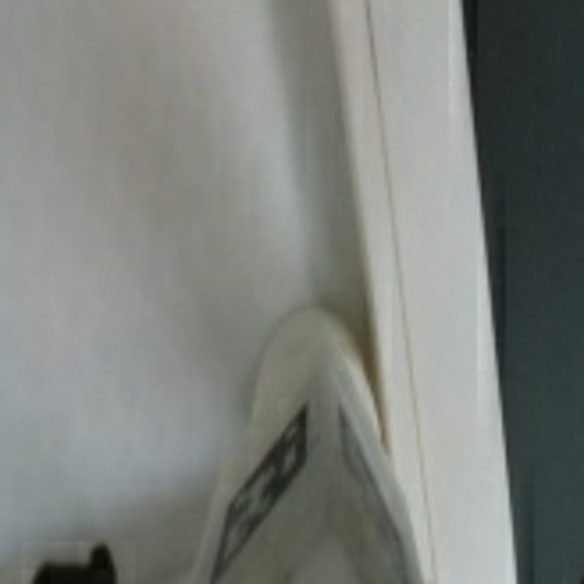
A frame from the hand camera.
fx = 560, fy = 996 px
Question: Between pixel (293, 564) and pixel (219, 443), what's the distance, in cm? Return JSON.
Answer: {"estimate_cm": 9.2}

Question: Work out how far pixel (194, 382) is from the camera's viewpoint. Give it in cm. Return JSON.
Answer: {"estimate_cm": 16.1}

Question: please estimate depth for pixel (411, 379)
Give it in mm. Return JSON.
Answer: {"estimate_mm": 137}

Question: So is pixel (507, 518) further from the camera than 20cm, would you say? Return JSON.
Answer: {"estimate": false}

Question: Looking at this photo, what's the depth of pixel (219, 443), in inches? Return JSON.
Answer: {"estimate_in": 6.4}

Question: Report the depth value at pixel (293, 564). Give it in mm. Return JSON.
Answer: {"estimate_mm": 73}

